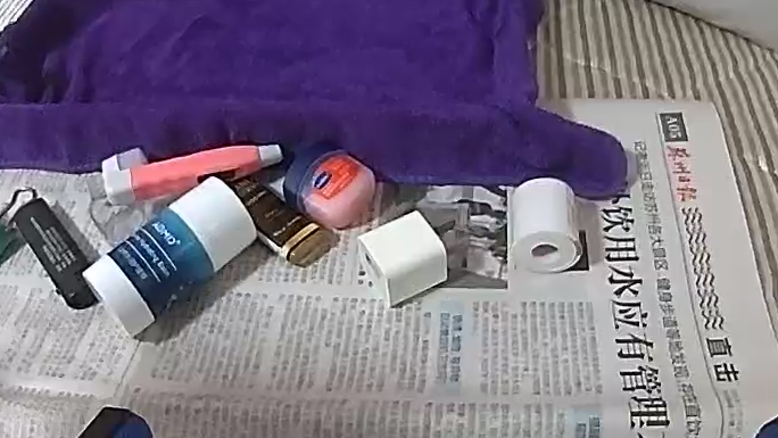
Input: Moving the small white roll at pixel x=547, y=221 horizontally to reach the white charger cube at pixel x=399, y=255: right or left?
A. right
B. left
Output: B
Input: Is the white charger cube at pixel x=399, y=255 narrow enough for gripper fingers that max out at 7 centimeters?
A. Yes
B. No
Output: A
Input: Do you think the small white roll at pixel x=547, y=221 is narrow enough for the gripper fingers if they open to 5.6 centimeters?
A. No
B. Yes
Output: B
